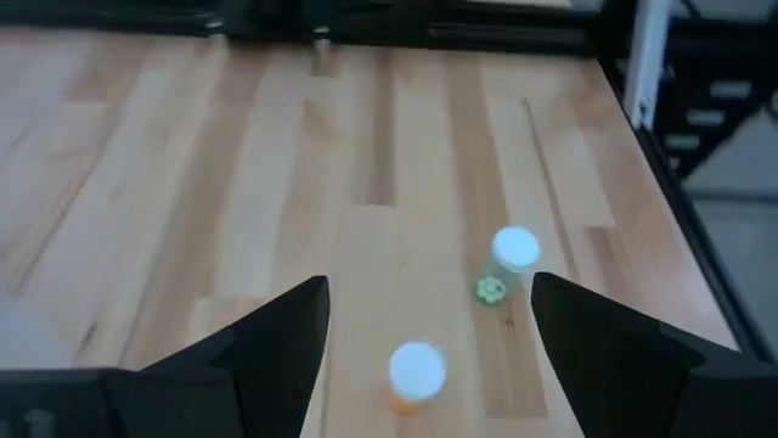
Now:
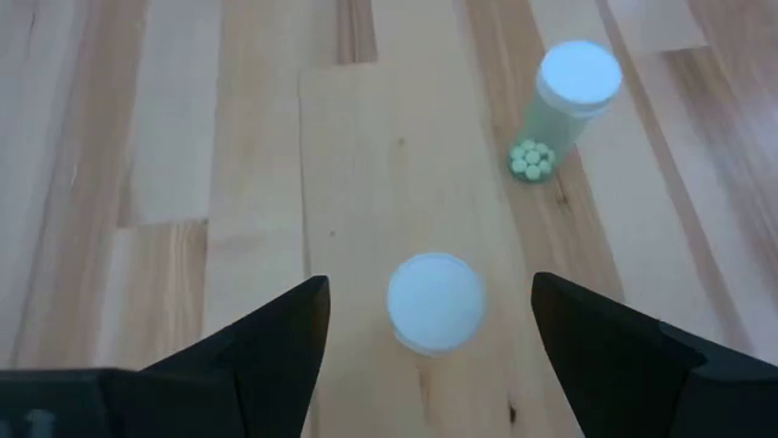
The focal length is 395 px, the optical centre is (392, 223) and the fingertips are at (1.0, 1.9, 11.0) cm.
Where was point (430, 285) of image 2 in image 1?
[416, 358]
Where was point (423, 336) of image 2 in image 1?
[411, 387]
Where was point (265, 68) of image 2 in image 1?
[319, 196]
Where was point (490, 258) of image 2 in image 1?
[456, 352]
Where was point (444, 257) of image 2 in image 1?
[426, 344]
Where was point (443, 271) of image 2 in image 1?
[424, 352]
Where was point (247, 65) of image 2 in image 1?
[306, 190]
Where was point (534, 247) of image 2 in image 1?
[486, 349]
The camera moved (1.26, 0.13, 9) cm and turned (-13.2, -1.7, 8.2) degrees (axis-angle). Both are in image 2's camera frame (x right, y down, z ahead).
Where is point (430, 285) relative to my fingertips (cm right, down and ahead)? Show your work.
Same point in image 1: (416, 358)
Lens distortion: small, but there's too little parallax to triangulate reliably
Depth ≈ 10.7 cm
Right of the camera = (x - centre x) * depth / focal length = (430 - 392) * 10.7 / 395 = 1.0 cm
Down from the camera = (y - centre y) * depth / focal length = (285 - 223) * 10.7 / 395 = 1.7 cm
Offset = (right, down, depth) - fingertips = (1.0, 1.7, 10.7) - (1.0, 1.9, 11.0) = (0.0, -0.2, -0.3) cm
If I closed now, would that point be between the fingertips? yes
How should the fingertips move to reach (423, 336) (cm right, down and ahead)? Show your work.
Same point in image 1: (411, 387)
Lens distortion: small
Corrected for the turn = (411, 387) rotated by (13.2, 1.7, -8.2) degrees = (437, 284)
Disparity in y = 284 - 336 = -52 px
Pixels from centre = 284 - 223 = 61 px
Depth = (focal length * move down - pixels from centre * move ahead) / disparity = (395 * 0.13 - 61 * 9) / (-52) = (51.35 - 549) / (-52) = -497.65 / (-52) = 9.6 cm
Right of the camera = (x - centre x) * depth / focal length = (423 - 392) * 9.6 / 395 = 0.8 cm
Down from the camera = (y - centre y) * depth / focal length = (336 - 223) * 9.6 / 395 = 2.7 cm
Offset = (right, down, depth) - fingertips = (0.8, 2.7, 9.6) - (1.0, 1.9, 11.0) = (-0.2, 0.8, -1.4) cm
If I closed now, would that point be between the fingertips? yes
